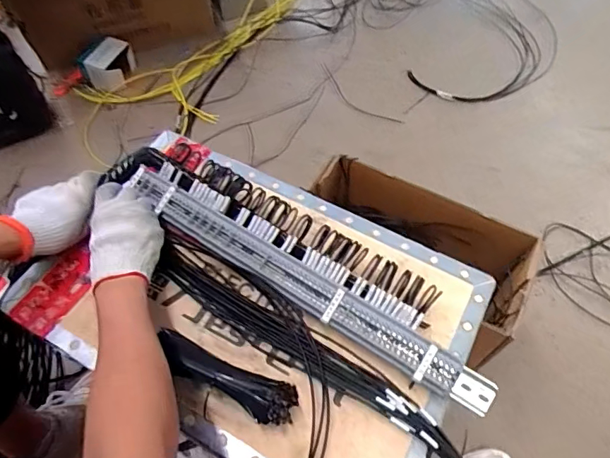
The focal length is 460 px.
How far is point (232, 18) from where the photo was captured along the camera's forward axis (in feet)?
4.677

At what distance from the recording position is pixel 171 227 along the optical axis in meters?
0.567

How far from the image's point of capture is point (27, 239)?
1.661ft

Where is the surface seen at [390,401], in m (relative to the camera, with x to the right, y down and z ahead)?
(0.087, 0.177, 0.472)

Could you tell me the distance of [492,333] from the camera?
693 millimetres

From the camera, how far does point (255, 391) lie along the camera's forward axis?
1.532 ft

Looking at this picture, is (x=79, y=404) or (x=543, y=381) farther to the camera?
(x=543, y=381)

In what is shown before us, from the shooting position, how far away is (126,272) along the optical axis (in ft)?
1.582

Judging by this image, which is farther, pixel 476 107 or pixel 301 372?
pixel 476 107

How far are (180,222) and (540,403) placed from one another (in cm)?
76.8

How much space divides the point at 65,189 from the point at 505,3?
1.529m

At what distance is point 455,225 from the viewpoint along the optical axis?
838 millimetres

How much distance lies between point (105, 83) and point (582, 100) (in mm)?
1345

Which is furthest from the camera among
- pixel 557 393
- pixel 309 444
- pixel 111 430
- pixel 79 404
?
pixel 557 393

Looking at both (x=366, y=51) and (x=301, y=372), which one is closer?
(x=301, y=372)

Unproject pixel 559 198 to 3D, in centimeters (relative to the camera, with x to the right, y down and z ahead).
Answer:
(62.4, -7.4, 113.0)

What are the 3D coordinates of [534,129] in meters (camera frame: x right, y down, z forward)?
(0.625, -0.271, 1.257)

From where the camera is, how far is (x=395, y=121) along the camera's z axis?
1253mm

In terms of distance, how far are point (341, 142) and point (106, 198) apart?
78.0 cm

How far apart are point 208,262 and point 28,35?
3.556 ft

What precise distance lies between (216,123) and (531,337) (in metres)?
0.914

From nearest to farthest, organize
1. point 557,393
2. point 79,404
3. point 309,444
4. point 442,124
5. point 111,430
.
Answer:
point 111,430
point 309,444
point 79,404
point 557,393
point 442,124

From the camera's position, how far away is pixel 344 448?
469mm
